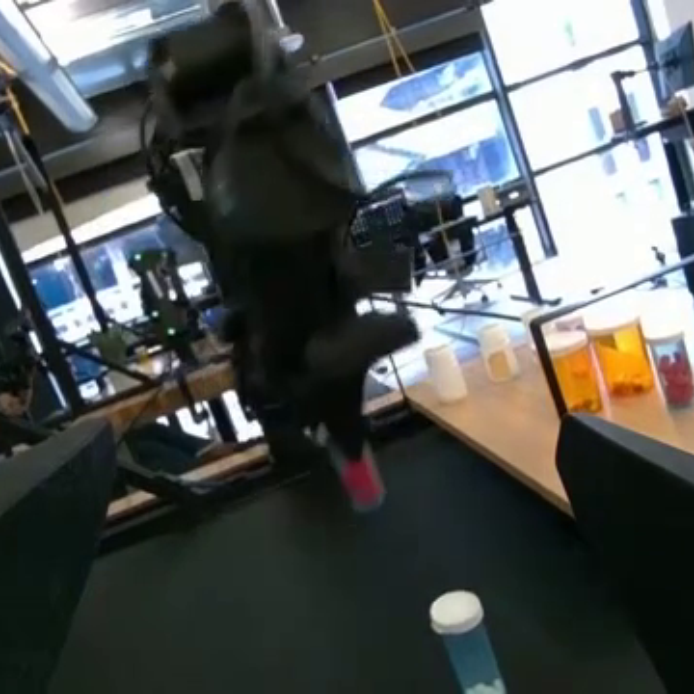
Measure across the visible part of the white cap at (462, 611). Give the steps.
Actual size ~ 2.5 cm
Opposite edges: (432, 617), (480, 609)
Apparent size = sqrt((480 - 432)**2 + (617 - 609)**2) = 49 px
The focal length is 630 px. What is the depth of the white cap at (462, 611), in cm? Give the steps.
Distance from the camera = focal length * actual size / apparent size = 630 * 2.5 / 49 = 32.1 cm
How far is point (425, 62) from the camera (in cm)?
423.9
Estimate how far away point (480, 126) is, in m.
4.277
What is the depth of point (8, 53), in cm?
324.3
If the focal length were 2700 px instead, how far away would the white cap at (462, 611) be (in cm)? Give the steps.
Distance from the camera = focal length * actual size / apparent size = 2700 * 2.5 / 49 = 137.8 cm
